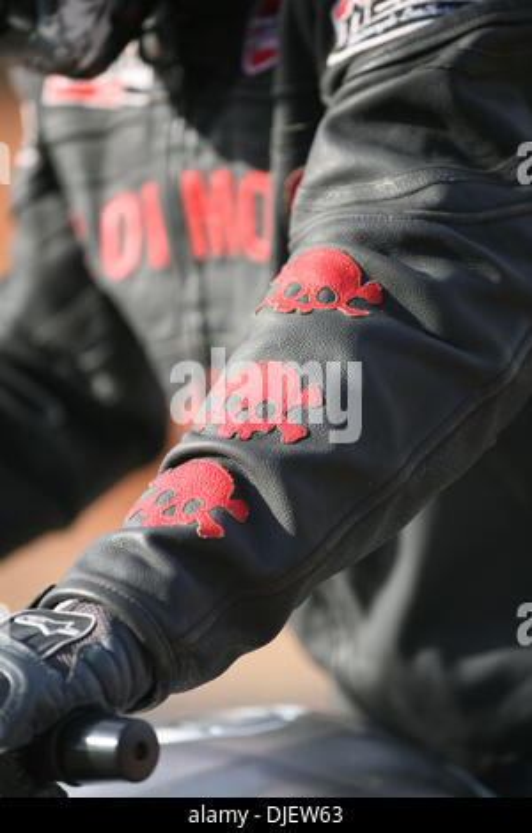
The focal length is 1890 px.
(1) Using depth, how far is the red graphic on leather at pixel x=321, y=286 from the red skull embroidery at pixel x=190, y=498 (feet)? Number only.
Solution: 0.6
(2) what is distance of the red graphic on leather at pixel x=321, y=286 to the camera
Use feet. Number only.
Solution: 4.0
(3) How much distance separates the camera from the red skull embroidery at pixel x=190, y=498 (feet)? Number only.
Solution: 3.8
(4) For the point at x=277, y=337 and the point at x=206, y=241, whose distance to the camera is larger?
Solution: point at x=206, y=241
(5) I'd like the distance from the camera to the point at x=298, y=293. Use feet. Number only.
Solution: 4.0
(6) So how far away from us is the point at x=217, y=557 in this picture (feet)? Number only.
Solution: 3.7
